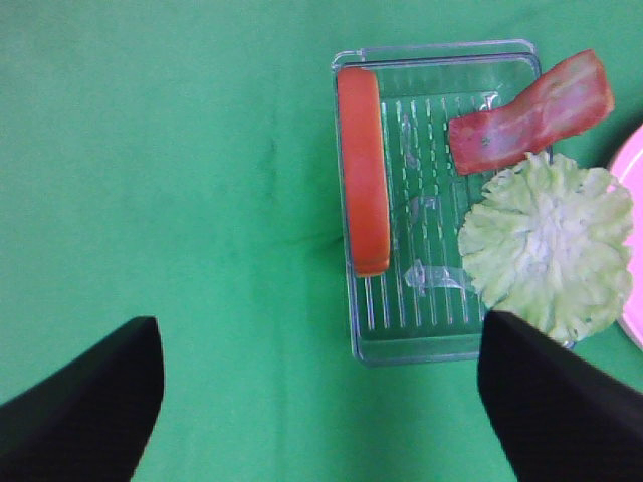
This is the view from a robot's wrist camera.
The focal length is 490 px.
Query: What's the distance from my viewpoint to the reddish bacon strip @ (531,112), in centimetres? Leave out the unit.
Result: 32.1
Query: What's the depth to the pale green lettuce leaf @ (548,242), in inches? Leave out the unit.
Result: 12.3
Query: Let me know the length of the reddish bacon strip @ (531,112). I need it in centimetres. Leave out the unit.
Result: 10.6
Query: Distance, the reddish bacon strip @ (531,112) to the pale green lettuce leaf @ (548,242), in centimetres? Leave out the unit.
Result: 8.4
